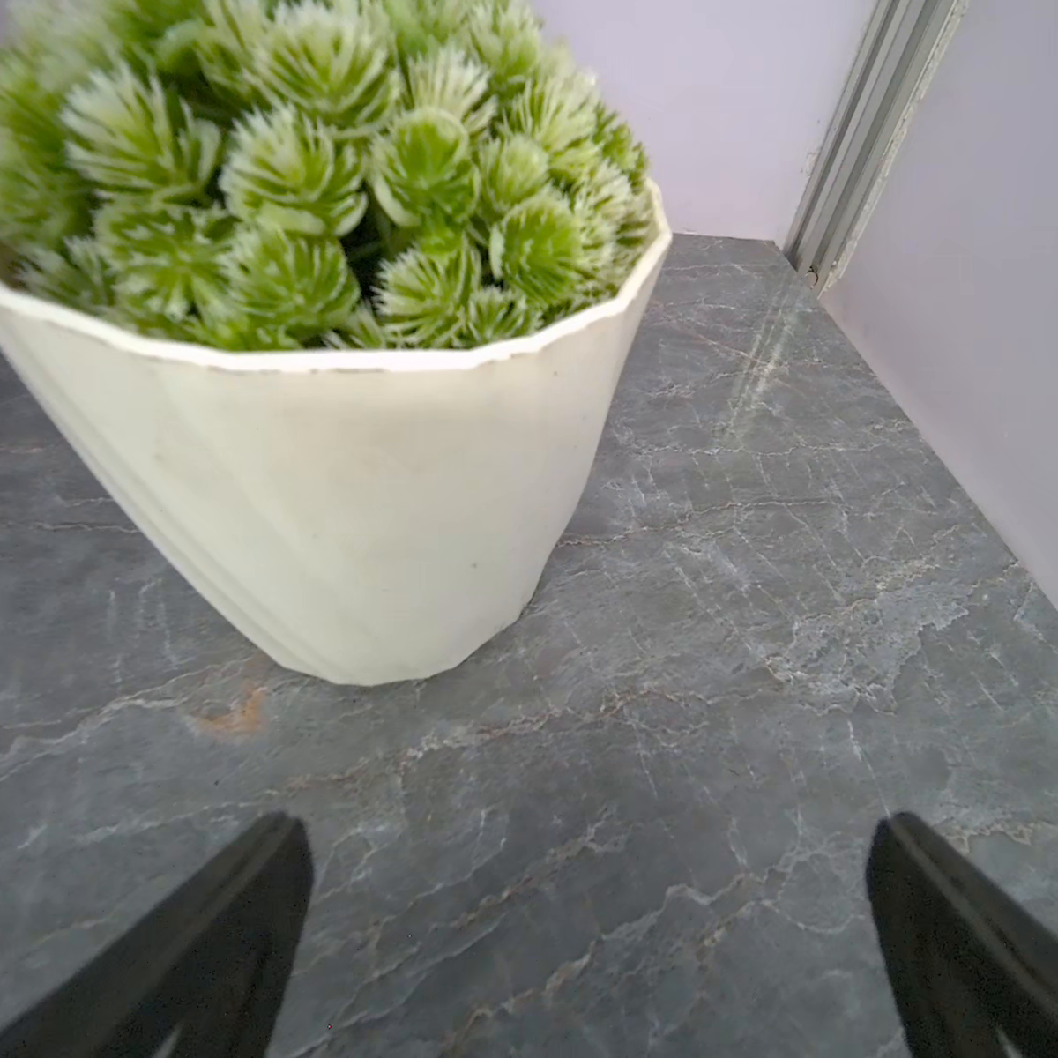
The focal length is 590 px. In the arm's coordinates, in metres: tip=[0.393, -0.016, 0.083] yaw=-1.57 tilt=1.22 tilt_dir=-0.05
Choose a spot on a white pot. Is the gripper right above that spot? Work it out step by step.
White pot: pixel (329, 513)
Spot straight below the gripper: (539, 948)
Gap right in the image ≈ -0.049 m
Gap up in the image ≈ 0.044 m
Image right, in the arm's axes = (cos(yaw), sin(yaw)) = (cos(-1.57), sin(-1.57)) = (0.001, -1.000)
Image up, in the arm's axes = (-sin(yaw), cos(yaw)) = (1.000, 0.001)
Move = gap right × image right + gap up × image up = -0.049 × (0.001, -1.000) + 0.044 × (1.000, 0.001) = (0.044, 0.049) m
Target = tip + move = (0.393, -0.016) + (0.044, 0.049) = (0.437, 0.033) m
Distance to move = √(0.044² + 0.049²) = 0.066 m
Lined up (within 0.02 m)? 0.066 ≥ 0.02, so no
